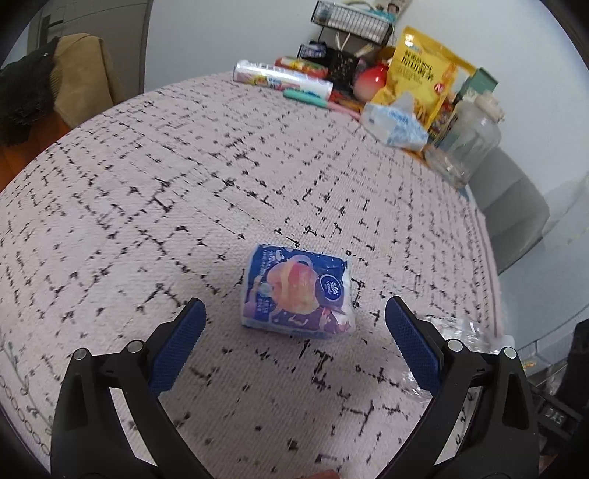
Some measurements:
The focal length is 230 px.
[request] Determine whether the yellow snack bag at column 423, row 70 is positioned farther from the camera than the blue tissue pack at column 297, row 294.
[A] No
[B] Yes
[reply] [B]
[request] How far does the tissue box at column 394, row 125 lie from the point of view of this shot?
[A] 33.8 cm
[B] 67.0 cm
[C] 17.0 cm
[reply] [A]
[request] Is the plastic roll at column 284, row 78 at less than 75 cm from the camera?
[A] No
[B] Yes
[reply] [B]
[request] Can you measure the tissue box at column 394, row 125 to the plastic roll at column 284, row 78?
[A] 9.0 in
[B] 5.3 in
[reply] [A]
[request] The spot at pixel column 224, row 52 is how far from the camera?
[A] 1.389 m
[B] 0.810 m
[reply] [B]
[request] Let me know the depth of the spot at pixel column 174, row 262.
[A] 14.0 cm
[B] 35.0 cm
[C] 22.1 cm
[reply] [A]
